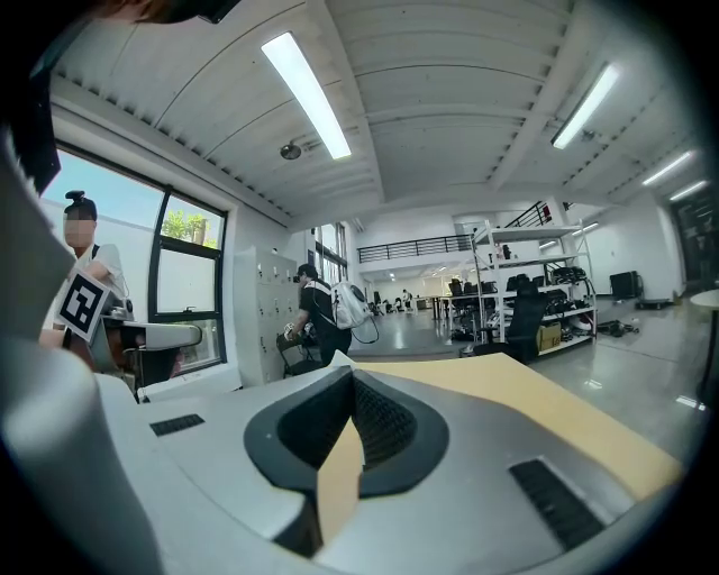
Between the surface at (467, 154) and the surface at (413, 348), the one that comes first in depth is the surface at (467, 154).
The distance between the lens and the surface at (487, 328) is 5.2 ft.
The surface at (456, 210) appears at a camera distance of 14.1 ft.
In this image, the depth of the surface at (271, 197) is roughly 7.7 ft.
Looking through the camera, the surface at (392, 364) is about 2.9 ft away.
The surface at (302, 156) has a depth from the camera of 5.5 ft.
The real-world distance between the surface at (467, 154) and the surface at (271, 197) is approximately 9.5 ft.
